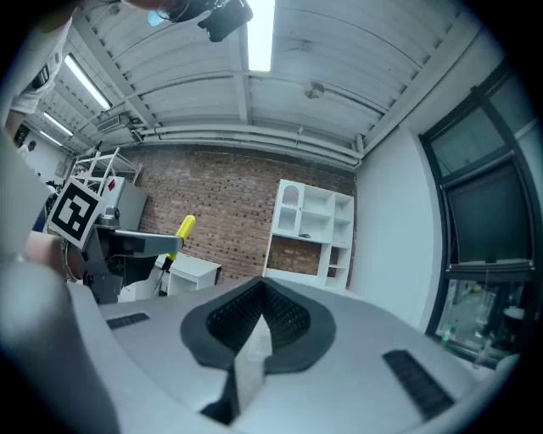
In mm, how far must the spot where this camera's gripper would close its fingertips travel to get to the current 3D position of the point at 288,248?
1568

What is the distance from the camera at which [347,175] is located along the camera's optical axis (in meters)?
1.872

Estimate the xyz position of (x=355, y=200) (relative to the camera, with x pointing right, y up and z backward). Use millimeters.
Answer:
(1376, 241, -1780)

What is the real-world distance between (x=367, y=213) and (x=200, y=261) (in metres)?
2.268

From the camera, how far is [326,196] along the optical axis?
1.556 m

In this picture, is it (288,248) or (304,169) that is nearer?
(288,248)

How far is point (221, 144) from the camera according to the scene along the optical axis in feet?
6.100

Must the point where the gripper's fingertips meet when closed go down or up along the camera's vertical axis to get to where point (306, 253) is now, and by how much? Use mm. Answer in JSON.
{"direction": "down", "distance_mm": 449}

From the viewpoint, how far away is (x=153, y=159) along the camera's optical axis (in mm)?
1767

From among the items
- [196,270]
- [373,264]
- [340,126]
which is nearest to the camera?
[196,270]

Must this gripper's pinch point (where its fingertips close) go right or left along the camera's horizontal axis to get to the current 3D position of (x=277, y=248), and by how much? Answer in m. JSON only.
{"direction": "right", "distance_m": 0.137}

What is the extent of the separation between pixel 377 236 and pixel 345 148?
46.61 inches

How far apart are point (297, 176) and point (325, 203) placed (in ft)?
1.819

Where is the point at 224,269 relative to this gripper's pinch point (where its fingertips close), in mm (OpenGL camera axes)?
(-542, -626, -1404)

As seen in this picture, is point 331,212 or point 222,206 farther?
point 222,206

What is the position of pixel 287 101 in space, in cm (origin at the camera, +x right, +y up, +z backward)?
(25.0, 147.0, -130.5)

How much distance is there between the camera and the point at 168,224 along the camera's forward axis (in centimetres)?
157.9

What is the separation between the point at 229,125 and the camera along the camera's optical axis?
144.1cm

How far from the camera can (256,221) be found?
1.656 meters

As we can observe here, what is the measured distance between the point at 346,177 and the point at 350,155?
0.376m

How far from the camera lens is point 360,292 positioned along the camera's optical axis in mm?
1269

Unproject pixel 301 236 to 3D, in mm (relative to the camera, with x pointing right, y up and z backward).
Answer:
(388, -243, -1423)

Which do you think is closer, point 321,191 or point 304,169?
point 321,191

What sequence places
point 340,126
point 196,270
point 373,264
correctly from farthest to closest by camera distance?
point 340,126
point 373,264
point 196,270

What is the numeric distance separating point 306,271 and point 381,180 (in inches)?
60.78

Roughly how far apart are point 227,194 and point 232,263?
918mm

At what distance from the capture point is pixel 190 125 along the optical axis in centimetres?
143.6
